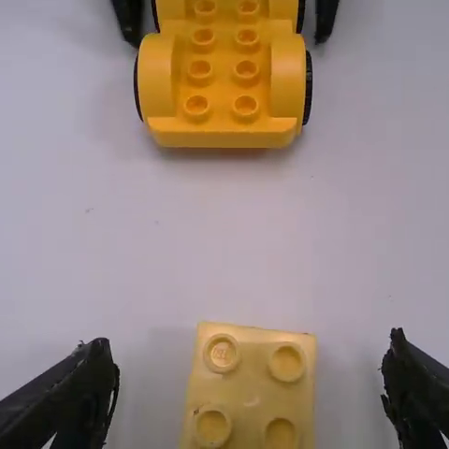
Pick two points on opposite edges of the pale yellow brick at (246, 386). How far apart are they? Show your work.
Actual size ≈ 3.1 cm
Endpoints: (188, 385), (314, 388)
Size in pixels = √((314 − 188)² + (388 − 385)²) = 126 px
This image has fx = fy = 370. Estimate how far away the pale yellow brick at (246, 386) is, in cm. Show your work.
Distance = focal length × actual size / size in pixels = 370 × 3.1 / 126 = 9.1 cm
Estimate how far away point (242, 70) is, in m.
0.129
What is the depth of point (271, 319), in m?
0.116
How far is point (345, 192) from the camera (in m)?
0.134
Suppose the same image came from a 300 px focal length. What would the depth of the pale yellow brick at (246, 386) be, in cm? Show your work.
Distance = focal length × actual size / size in pixels = 300 × 3.1 / 126 = 7.4 cm
